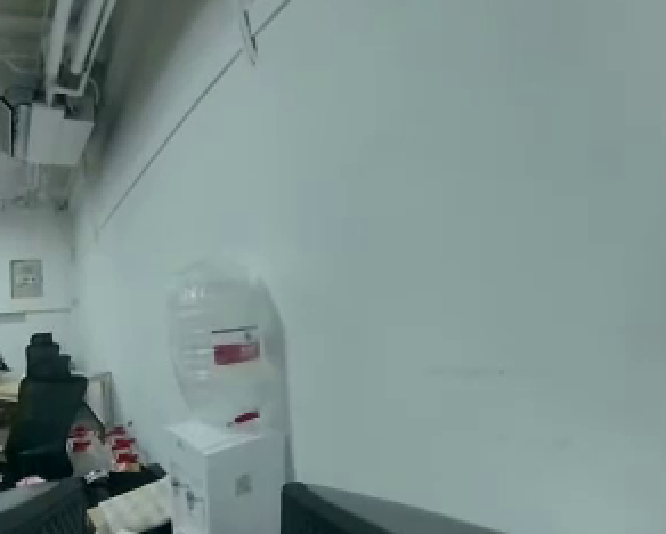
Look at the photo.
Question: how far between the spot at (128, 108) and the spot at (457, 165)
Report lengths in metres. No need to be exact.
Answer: 2.3

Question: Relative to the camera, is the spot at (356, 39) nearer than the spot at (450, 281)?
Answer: nope

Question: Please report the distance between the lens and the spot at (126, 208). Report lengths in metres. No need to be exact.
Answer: 2.1

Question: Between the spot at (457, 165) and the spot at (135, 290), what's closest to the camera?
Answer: spot at (457, 165)

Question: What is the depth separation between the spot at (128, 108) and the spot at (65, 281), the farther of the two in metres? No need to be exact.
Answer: 1.8

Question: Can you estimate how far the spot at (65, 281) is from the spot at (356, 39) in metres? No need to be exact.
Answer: 5.0

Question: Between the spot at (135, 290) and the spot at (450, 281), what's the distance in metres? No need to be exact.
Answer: 1.9

